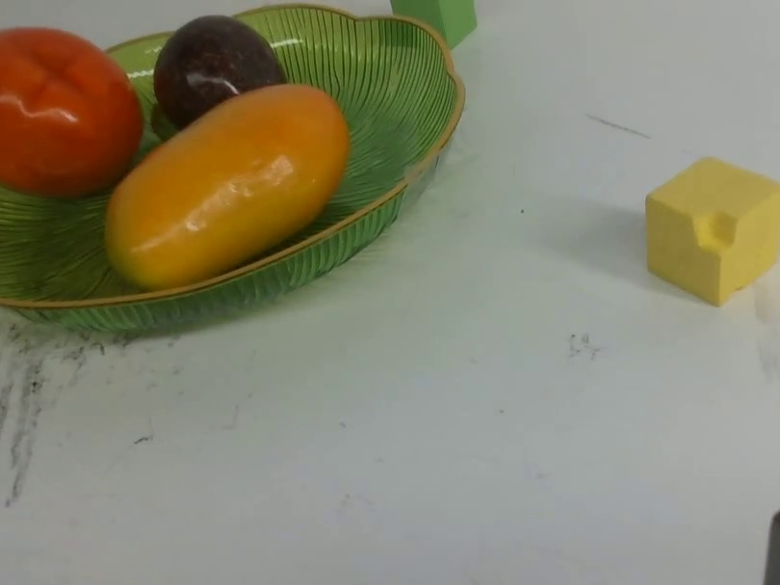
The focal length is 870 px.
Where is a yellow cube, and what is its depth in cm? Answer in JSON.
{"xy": [716, 208], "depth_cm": 30.1}
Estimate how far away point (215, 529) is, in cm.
28.3
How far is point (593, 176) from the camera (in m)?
0.39
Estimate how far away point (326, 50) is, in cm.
47.0
